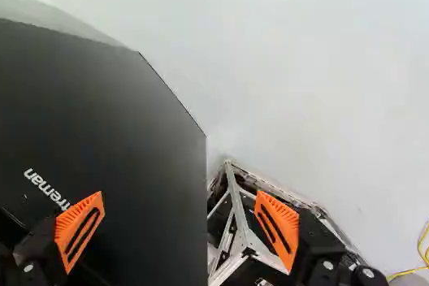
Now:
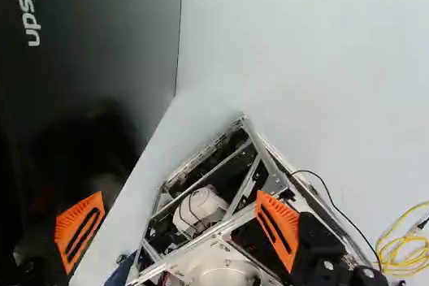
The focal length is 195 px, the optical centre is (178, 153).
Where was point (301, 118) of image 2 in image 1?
[283, 146]
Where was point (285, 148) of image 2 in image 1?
[279, 175]
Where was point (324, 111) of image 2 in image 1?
[304, 136]
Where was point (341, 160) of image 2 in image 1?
[340, 175]
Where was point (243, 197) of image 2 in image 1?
[222, 252]
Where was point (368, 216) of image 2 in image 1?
[394, 222]
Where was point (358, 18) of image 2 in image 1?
[304, 53]
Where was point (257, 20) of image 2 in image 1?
[215, 80]
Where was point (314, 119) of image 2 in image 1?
[297, 144]
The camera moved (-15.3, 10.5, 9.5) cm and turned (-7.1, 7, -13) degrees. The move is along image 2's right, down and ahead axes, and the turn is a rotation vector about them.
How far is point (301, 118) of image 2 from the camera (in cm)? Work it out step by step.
Match in image 1: (283, 146)
Lens distortion: small
With the camera's turn undone = (283, 146) rotated by (7.1, -7, 13) degrees = (256, 143)
Shift in x = 256 − 301 = -45 px
Pixels from centre = 256 − 178 = 78 px
Depth = (focal length × move right − pixels from centre × move ahead) ÷ shift = (195 × (-15.3) − 78 × 9.5) ÷ (-45) = (-2983.5 − 741) ÷ (-45) = -3724.5 ÷ (-45) = 82.8 cm
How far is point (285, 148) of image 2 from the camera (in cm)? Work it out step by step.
Match in image 1: (279, 175)
Lens distortion: small
With the camera's turn undone = (279, 175) rotated by (7.1, -7, 13) degrees = (245, 169)
Shift in x = 245 − 285 = -40 px
Pixels from centre = 245 − 178 = 67 px
Depth = (focal length × move right − pixels from centre × move ahead) ÷ shift = (195 × (-15.3) − 67 × 9.5) ÷ (-40) = (-2983.5 − 636.5) ÷ (-40) = -3620 ÷ (-40) = 90.5 cm
